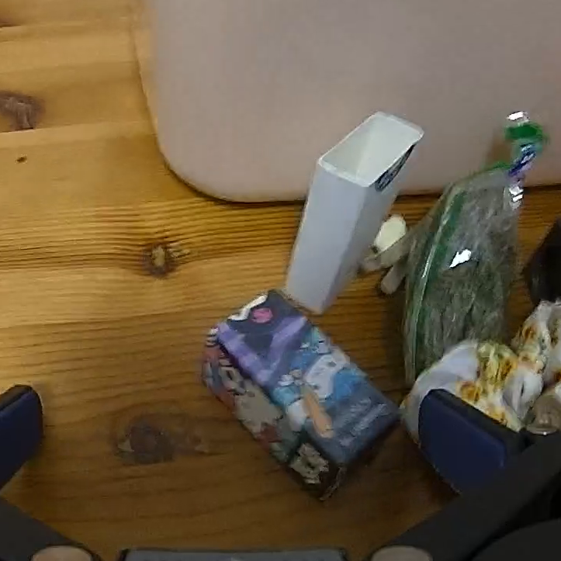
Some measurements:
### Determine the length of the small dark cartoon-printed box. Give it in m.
0.05 metres

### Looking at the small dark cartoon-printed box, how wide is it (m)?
0.03 metres

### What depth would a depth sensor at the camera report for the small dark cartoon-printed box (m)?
0.14 metres

